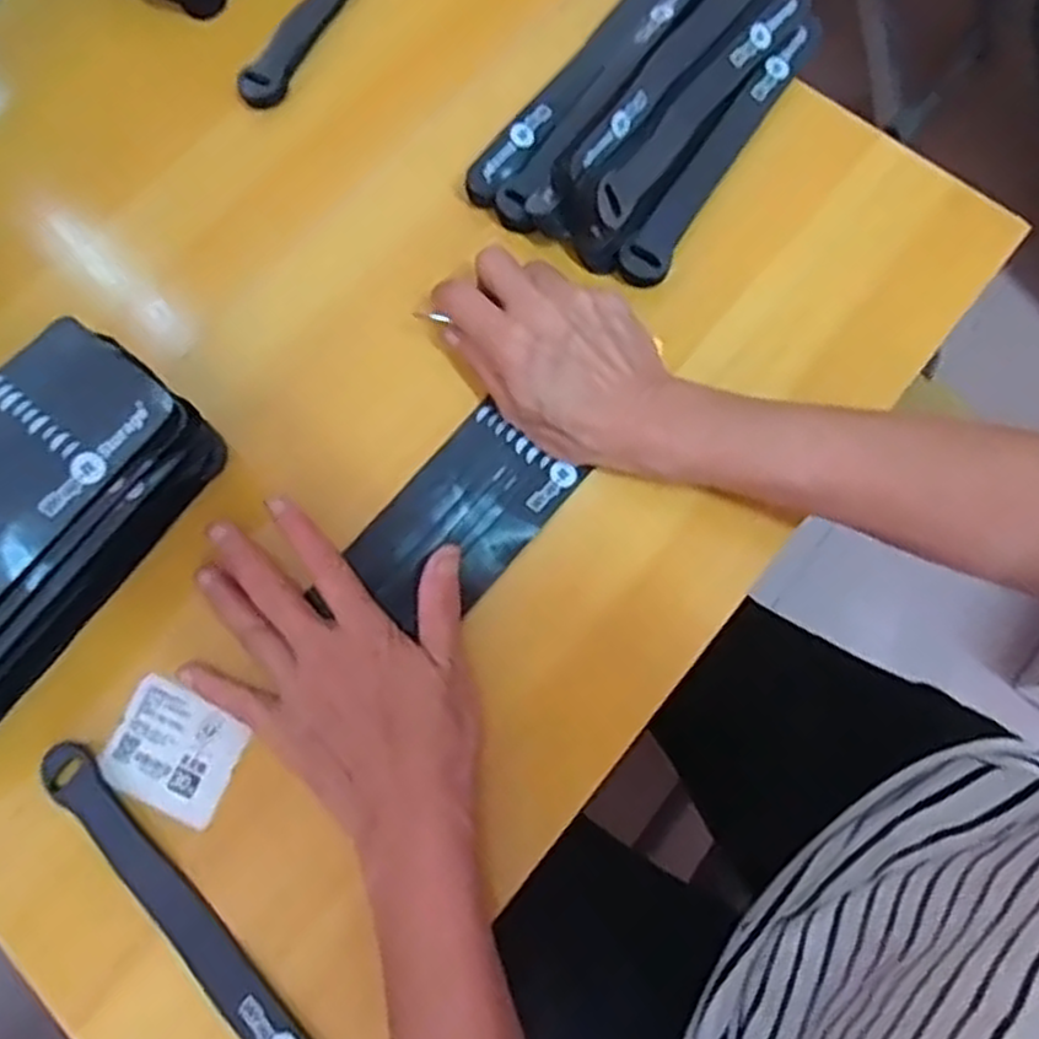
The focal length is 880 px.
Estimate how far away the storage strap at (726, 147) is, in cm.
49.1
